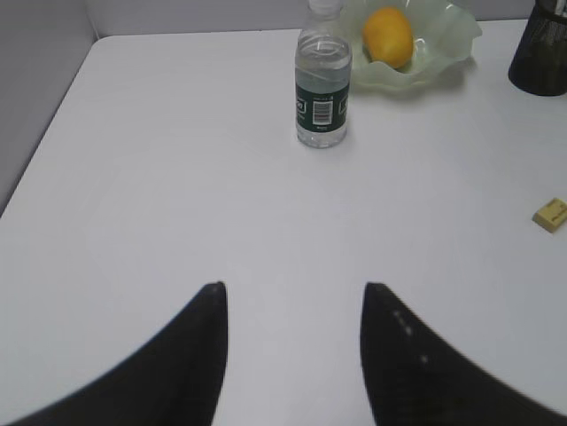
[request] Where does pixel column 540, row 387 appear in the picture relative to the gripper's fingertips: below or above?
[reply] Below.
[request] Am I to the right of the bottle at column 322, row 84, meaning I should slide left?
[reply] No.
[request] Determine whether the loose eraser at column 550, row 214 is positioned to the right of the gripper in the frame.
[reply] Yes.
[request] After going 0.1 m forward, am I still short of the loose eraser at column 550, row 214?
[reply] Yes.
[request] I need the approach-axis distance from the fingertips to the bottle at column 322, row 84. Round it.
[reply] 14 in.
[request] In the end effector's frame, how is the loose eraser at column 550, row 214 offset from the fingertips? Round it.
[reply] 10 in right; 4 in down; 11 in forward.
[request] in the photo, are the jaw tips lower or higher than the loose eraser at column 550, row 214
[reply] Lower.
